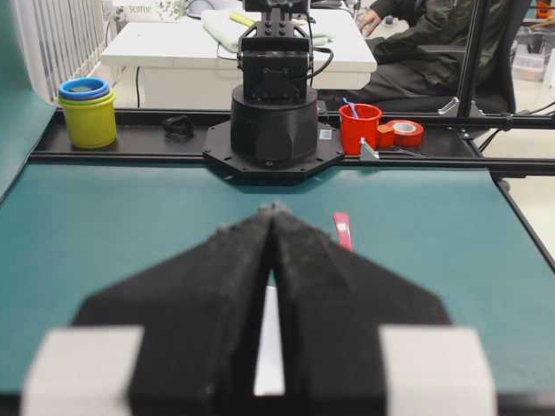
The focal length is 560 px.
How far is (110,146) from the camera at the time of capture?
0.840 metres

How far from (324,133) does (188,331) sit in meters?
0.810

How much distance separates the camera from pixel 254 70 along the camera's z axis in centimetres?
69.2

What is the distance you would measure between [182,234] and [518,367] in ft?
1.209

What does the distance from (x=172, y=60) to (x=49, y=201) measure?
2.284 ft

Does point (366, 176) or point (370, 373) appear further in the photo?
point (366, 176)

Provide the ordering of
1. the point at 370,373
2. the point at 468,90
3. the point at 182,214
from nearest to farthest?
1. the point at 370,373
2. the point at 182,214
3. the point at 468,90

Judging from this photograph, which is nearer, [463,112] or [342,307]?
[342,307]

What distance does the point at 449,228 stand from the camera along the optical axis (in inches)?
26.40

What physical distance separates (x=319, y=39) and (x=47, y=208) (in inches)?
34.89

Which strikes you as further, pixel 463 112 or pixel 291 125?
pixel 463 112

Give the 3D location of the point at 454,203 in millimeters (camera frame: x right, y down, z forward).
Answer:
(224, -6, 719)

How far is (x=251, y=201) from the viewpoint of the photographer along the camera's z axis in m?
0.708

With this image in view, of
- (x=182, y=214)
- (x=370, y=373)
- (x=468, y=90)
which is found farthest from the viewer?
(x=468, y=90)

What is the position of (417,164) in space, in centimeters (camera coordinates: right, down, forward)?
(19.8, -6.2, 80.1)

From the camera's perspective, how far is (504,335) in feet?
1.714

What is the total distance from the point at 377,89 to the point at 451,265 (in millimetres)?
1207

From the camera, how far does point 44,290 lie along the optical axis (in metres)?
0.558

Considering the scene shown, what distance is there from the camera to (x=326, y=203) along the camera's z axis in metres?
0.709

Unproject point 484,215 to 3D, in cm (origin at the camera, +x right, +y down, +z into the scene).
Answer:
(25.5, 0.9, 69.9)

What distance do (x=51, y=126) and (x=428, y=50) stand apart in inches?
45.98

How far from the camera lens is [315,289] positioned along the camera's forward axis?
0.073m

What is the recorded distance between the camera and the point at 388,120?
3.103 feet
